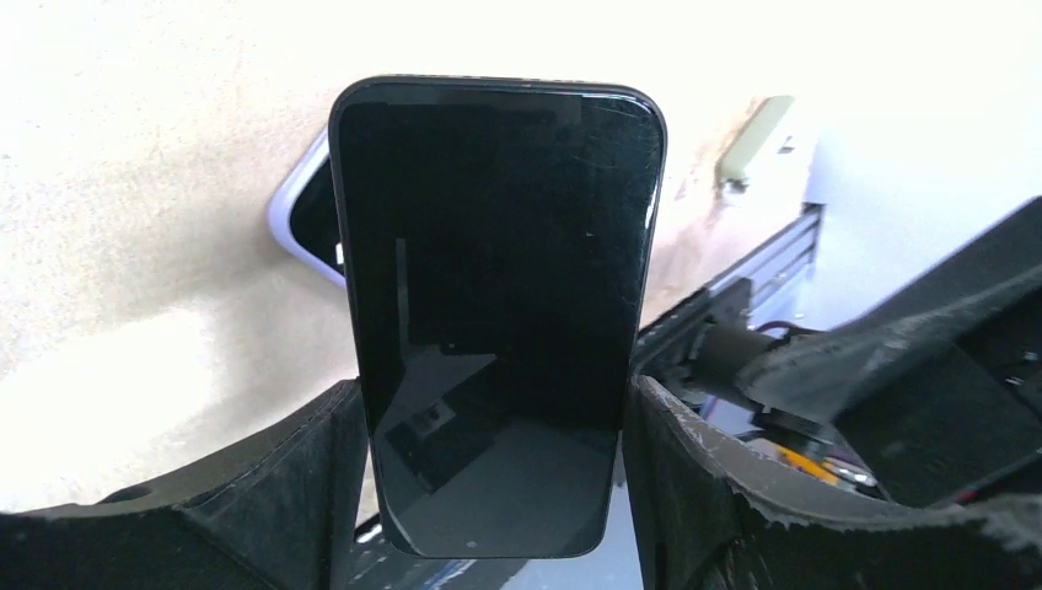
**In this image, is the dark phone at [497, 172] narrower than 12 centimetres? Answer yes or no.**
yes

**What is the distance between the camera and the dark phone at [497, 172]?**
approx. 11.2 centimetres

